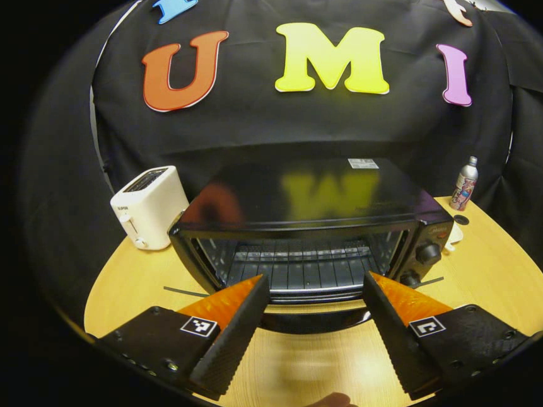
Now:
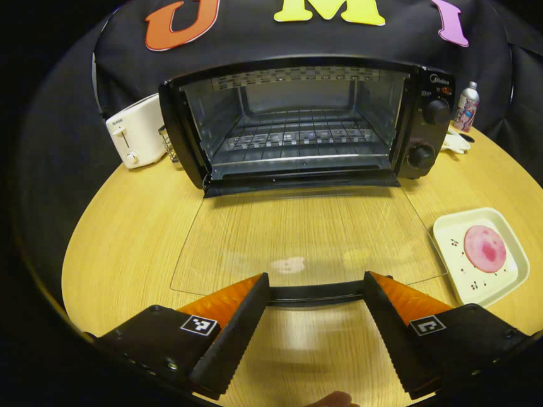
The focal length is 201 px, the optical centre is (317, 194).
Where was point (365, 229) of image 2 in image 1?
[357, 338]
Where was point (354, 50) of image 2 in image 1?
[356, 129]
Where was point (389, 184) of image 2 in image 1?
hidden
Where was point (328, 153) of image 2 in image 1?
[329, 275]
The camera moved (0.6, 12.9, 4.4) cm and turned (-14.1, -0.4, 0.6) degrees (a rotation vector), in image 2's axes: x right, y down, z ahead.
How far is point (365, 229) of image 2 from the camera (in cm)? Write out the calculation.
In image 1: (357, 338)
Lens distortion: too large to triangulate
Estimated depth ≈ 21.8 cm
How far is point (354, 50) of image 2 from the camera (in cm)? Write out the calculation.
In image 1: (356, 129)
Lens distortion: too large to triangulate
Estimated depth ≈ 42.2 cm
